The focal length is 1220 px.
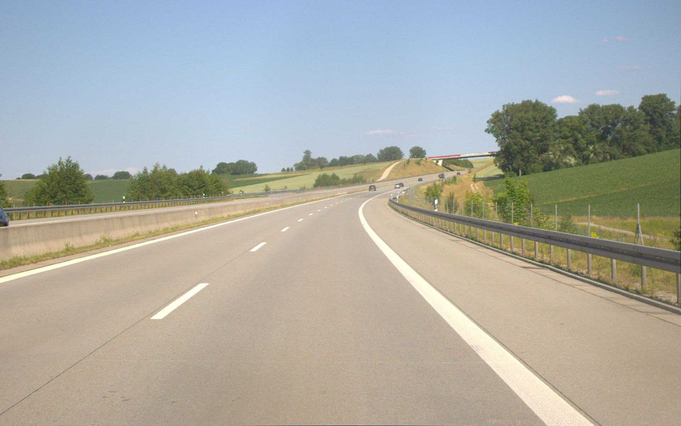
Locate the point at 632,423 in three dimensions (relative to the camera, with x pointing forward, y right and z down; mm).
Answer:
(8281, 2007, 1452)

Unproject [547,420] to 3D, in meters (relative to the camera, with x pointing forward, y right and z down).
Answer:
(8.33, 1.43, 1.44)

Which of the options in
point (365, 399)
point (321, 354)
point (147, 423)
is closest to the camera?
point (147, 423)

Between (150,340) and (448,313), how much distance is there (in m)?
4.53

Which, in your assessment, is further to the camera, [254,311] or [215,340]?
[254,311]

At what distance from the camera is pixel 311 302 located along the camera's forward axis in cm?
1724

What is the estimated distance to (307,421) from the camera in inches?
325

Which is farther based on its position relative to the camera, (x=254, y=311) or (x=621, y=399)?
(x=254, y=311)

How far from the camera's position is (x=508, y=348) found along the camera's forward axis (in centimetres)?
1225

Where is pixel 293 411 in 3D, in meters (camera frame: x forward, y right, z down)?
(8.51, -0.31, 1.41)

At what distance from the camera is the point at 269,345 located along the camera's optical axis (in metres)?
12.4

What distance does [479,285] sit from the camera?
20590mm

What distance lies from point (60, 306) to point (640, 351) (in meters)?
7.88

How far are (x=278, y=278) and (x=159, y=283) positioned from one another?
248 centimetres

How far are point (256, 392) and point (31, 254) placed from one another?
723 inches

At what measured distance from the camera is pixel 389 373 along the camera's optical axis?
10404 millimetres

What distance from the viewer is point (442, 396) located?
932 cm

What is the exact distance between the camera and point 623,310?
1635 cm

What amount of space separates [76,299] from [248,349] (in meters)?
5.96

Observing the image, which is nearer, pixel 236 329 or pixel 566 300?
pixel 236 329

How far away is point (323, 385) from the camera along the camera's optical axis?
975 centimetres

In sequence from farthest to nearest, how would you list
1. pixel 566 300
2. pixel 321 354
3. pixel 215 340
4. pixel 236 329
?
pixel 566 300 → pixel 236 329 → pixel 215 340 → pixel 321 354

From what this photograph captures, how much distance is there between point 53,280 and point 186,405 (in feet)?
41.2
